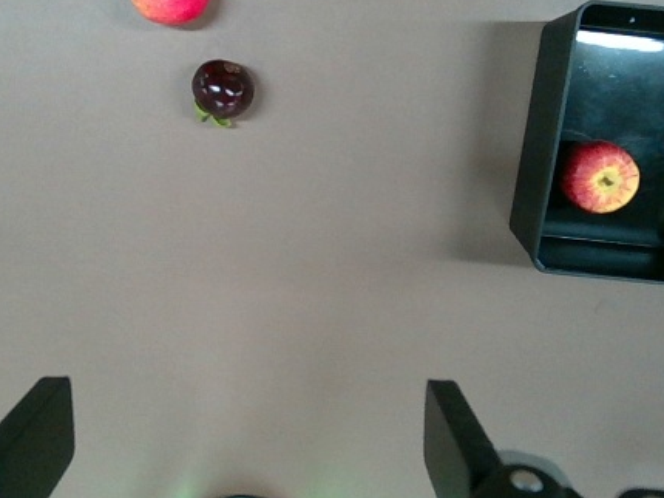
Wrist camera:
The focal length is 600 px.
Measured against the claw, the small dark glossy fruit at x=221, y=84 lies left.
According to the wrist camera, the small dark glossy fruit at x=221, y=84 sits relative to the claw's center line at 0.122 metres up.
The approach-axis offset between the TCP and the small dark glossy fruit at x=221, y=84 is 0.423 metres.
